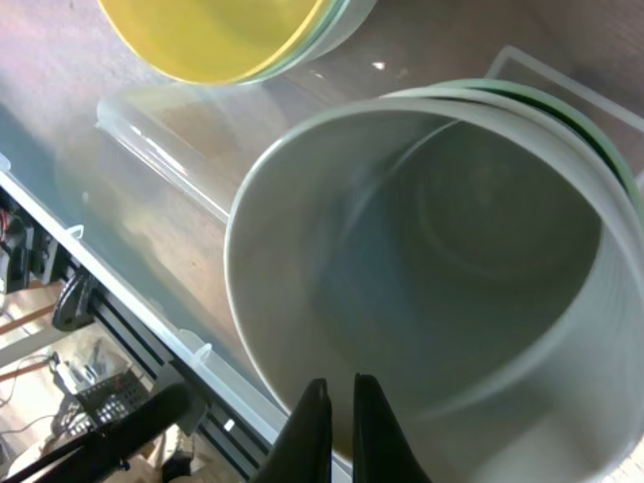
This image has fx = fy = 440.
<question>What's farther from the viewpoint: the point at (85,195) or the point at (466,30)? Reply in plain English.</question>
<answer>That would be the point at (85,195).</answer>
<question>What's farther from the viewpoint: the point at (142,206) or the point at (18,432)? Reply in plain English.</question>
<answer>That would be the point at (18,432).</answer>
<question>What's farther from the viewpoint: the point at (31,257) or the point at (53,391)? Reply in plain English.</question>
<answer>That would be the point at (53,391).</answer>
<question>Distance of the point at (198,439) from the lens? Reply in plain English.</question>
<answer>Depth: 32.7 cm.</answer>
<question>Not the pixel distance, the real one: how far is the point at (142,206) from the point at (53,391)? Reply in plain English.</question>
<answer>Around 234.9 cm, point to point.</answer>
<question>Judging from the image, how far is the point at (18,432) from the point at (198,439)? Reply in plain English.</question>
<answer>Estimated: 270.8 cm.</answer>
